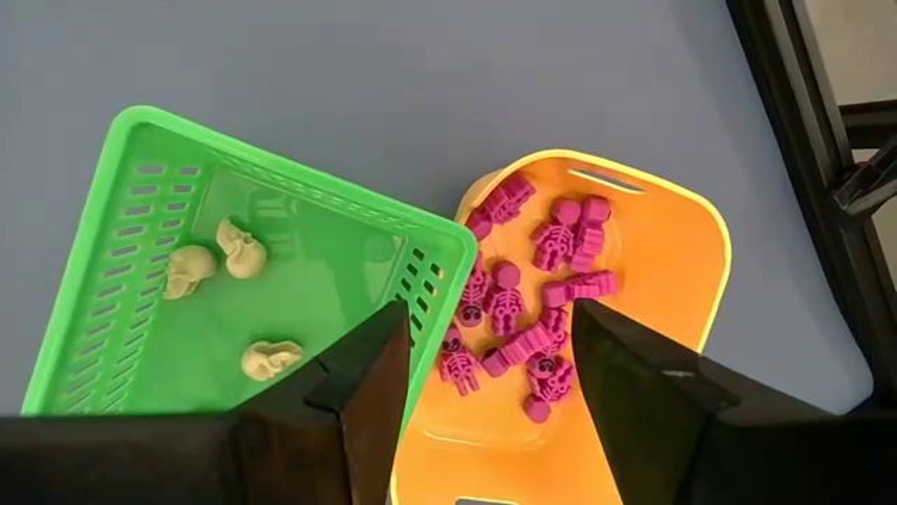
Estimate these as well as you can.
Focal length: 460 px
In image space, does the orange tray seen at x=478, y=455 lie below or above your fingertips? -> below
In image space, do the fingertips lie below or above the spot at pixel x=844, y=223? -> below
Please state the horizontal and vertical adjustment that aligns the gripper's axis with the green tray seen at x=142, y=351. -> left: 0.132 meters / down: 0.045 meters
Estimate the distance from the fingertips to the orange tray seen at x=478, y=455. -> around 0.139 meters
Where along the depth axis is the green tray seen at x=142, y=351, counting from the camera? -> around 0.182 meters
